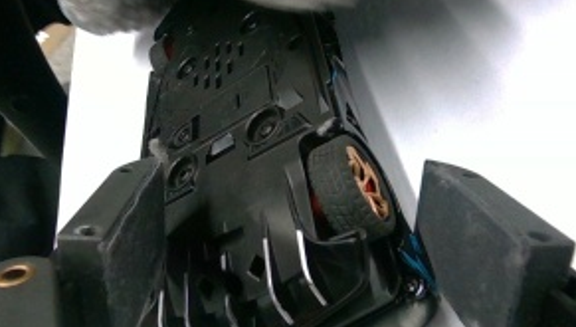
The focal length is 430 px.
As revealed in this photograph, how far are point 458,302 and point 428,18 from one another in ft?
0.362

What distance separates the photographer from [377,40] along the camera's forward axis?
0.160 meters

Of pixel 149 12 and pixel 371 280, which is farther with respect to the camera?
pixel 149 12

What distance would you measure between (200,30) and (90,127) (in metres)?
0.079

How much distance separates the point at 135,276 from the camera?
0.073 m

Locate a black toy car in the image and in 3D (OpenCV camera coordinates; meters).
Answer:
(256, 165), at (-0.007, 0.000, 0.092)

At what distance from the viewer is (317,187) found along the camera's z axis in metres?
0.084

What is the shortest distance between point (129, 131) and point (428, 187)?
0.437 feet

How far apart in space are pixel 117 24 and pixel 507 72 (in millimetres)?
142

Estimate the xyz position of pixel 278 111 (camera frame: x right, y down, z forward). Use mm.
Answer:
(-2, -12, 98)

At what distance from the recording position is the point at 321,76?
0.321 ft

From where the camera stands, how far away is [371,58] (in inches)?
6.15

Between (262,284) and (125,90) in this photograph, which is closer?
(262,284)

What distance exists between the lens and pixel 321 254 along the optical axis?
7.9 cm

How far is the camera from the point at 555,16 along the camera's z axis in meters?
0.141

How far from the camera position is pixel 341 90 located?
100 millimetres

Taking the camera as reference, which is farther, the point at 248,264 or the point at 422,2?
the point at 422,2

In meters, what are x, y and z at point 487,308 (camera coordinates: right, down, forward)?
(0.032, 0.023, 0.072)
